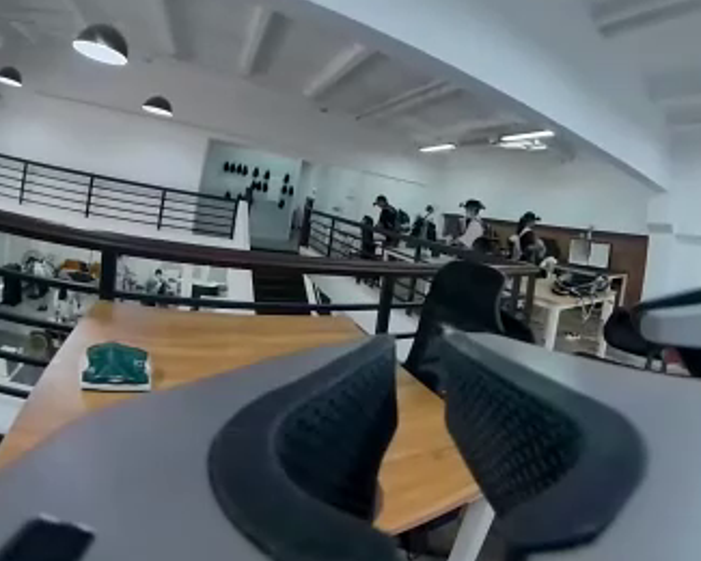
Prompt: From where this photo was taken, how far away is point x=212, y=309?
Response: Maybe 148.5 centimeters.

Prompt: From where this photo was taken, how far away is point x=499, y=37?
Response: Maybe 157.4 centimeters.

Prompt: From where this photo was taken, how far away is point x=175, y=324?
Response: Maybe 112.7 centimeters.

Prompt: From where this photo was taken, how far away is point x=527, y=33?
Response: Maybe 166.6 centimeters.

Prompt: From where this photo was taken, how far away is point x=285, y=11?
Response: Maybe 121.6 centimeters.

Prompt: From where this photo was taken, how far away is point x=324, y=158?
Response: Maybe 631.4 centimeters.

